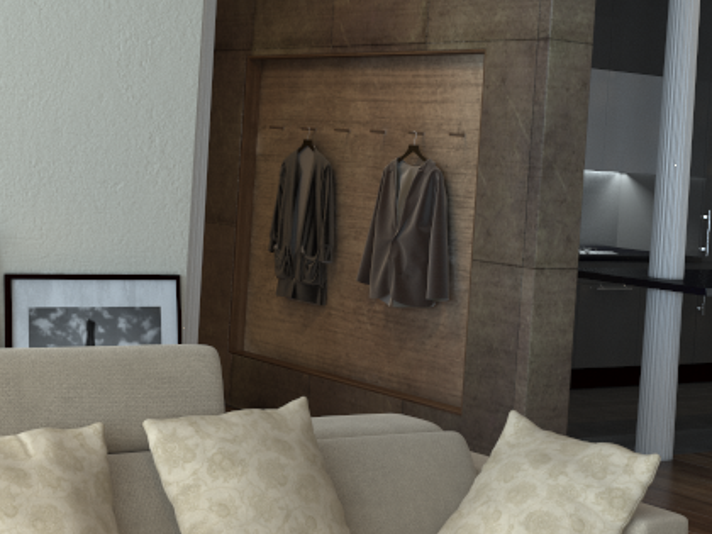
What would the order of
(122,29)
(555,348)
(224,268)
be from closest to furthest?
(122,29) → (555,348) → (224,268)

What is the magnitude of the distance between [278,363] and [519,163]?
2127mm

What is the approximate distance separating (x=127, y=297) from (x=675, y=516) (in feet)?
7.30

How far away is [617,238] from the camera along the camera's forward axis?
450 inches

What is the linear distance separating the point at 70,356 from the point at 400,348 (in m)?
3.98

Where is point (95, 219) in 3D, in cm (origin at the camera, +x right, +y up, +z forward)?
(-93, 17, 532)

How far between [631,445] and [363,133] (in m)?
2.26

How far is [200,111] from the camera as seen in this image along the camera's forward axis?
6.02 m

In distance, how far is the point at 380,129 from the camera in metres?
7.68

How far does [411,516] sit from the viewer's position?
4.14m

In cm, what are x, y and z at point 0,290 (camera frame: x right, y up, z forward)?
(-122, -8, 512)

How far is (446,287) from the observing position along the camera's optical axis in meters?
7.16

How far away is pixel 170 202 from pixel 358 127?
2.48 m

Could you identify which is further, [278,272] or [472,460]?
[278,272]

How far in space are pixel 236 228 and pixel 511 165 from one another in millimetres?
2251

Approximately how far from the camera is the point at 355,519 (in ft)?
13.2

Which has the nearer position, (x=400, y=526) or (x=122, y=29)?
(x=400, y=526)

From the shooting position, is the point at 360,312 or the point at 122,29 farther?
the point at 360,312

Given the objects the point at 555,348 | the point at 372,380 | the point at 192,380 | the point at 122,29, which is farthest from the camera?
the point at 372,380

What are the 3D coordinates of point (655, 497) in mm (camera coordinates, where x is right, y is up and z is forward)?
(1356, -1044, 7017)

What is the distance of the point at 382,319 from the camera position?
25.2 feet

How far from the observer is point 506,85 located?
6808mm

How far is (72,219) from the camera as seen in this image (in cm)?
526
